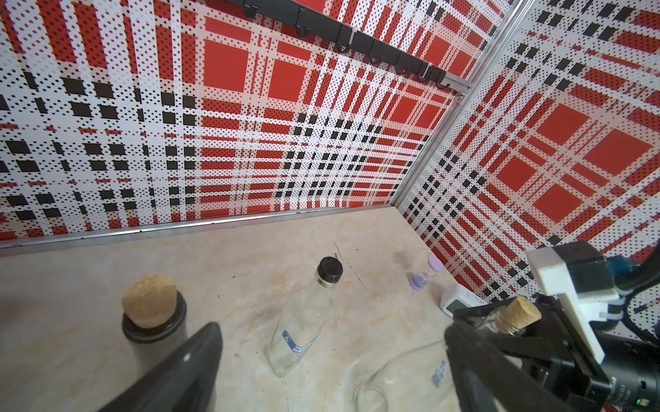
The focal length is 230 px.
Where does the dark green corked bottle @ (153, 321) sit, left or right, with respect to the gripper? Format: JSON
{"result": "left"}
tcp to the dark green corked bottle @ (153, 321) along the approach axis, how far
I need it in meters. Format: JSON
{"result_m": 0.017}
